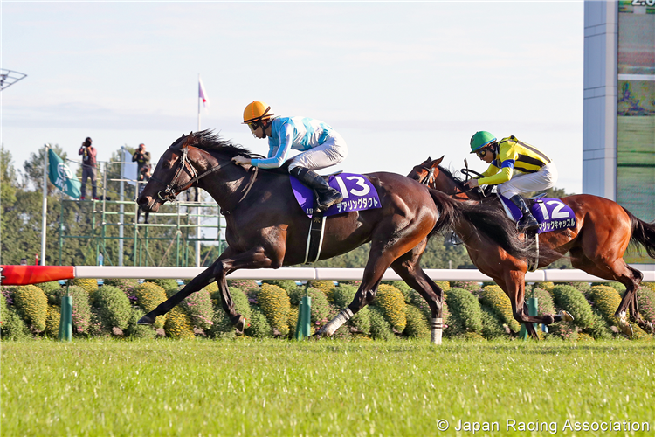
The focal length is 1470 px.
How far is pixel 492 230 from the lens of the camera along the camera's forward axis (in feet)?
47.8

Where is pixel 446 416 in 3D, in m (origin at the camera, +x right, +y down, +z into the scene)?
(0.56, 0.93, 6.89)

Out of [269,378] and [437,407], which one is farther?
[269,378]

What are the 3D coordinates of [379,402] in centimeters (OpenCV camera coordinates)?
(27, 94, 751)

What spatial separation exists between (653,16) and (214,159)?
2105 centimetres

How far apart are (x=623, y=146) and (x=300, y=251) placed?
20.1 m

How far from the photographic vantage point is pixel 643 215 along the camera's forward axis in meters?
30.8

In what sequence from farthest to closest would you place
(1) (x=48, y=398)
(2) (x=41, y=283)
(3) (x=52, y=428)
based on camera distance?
(2) (x=41, y=283)
(1) (x=48, y=398)
(3) (x=52, y=428)

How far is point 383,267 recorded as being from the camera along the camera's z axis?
42.7ft

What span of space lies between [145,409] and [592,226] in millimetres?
9281

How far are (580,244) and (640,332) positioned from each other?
227 cm

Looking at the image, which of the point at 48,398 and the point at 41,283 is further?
the point at 41,283

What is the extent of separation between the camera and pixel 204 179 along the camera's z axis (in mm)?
12992

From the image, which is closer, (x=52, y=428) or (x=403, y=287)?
(x=52, y=428)

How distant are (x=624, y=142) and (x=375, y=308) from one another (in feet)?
54.6

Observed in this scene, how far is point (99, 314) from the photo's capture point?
15273 millimetres

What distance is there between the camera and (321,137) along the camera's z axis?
1352 centimetres

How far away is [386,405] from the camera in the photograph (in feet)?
24.2

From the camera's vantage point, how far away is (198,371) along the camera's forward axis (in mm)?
9281

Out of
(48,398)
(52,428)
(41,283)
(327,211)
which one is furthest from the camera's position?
(41,283)

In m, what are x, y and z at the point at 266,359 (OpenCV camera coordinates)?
(-0.44, 1.02, 10.64)

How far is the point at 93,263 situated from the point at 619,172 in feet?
82.3

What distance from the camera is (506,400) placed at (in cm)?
760
